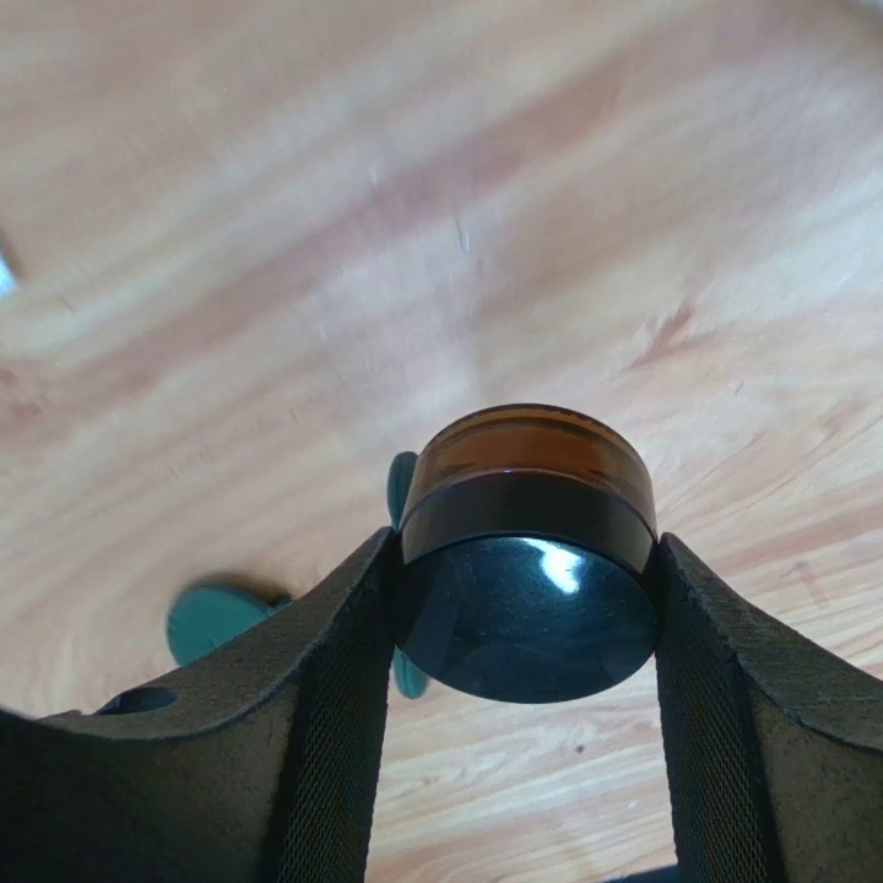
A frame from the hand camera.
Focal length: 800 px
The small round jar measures 4.0 cm across.
